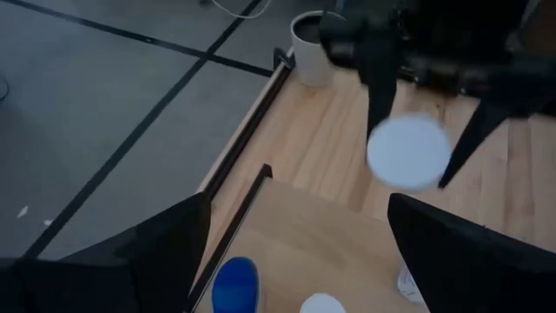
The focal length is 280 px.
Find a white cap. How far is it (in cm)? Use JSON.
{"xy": [410, 146], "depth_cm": 16.6}
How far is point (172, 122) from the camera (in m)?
1.807
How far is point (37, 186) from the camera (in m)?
1.566
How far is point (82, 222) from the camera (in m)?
1.438
